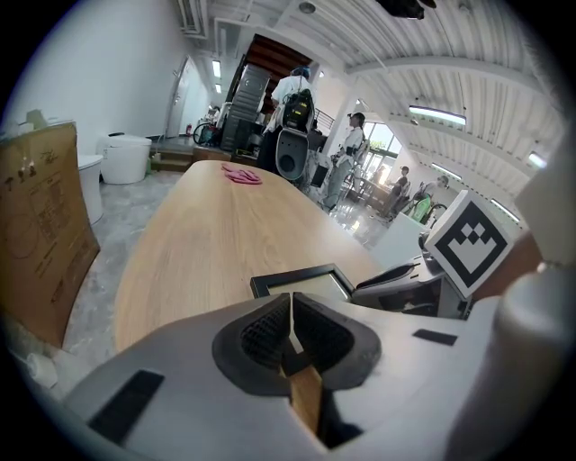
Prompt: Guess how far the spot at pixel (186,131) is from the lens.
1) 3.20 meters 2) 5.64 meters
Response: 1) 3.20 meters

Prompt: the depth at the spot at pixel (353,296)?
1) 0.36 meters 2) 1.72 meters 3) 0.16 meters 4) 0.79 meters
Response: 3) 0.16 meters

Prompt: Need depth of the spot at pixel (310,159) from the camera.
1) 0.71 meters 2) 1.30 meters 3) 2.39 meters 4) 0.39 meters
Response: 3) 2.39 meters

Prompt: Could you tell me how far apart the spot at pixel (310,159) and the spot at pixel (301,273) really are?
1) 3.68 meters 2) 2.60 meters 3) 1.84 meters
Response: 2) 2.60 meters

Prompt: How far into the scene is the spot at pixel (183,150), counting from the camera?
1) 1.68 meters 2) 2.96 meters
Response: 1) 1.68 meters

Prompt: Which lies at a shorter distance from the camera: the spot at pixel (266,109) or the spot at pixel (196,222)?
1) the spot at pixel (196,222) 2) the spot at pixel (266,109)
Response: 1) the spot at pixel (196,222)

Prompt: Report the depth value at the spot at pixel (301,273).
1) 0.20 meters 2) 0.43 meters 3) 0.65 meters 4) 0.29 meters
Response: 1) 0.20 meters

